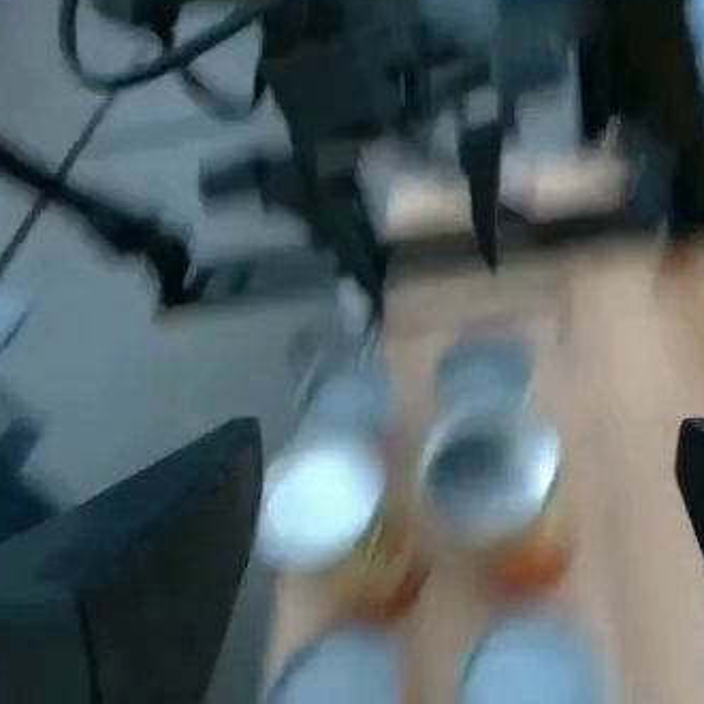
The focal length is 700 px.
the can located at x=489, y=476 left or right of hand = right
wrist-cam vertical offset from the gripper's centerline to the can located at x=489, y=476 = 12.8 cm down
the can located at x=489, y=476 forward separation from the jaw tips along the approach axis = 18.9 cm
